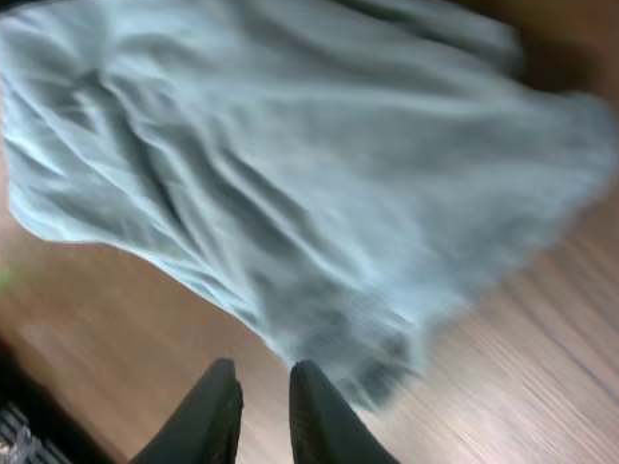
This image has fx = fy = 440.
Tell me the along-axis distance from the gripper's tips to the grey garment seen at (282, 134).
10.8 centimeters from the fingertips.
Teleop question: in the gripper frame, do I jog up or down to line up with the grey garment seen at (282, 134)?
It's up.
